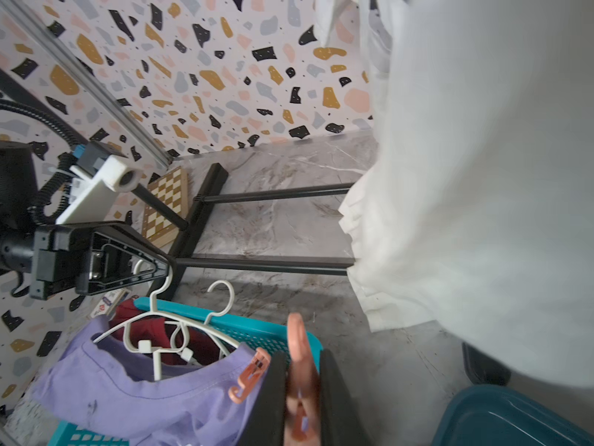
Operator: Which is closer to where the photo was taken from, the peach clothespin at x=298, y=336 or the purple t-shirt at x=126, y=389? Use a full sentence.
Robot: The nearer to the camera, of the peach clothespin at x=298, y=336 and the purple t-shirt at x=126, y=389, is the peach clothespin.
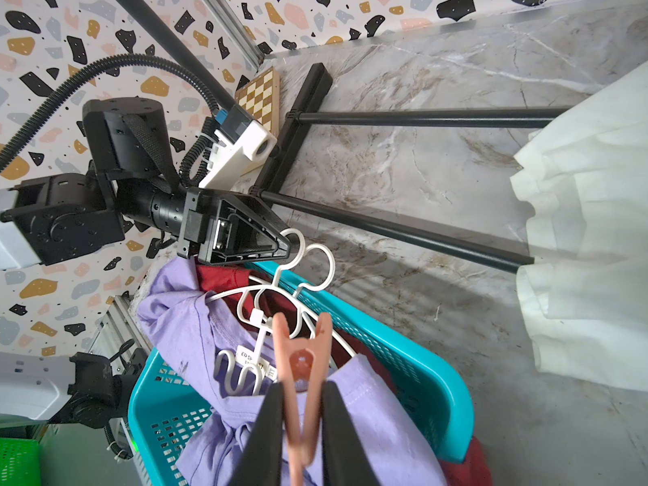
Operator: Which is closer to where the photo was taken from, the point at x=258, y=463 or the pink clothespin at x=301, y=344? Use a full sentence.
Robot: The nearer to the camera, of the point at x=258, y=463 and the pink clothespin at x=301, y=344, is the point at x=258, y=463.
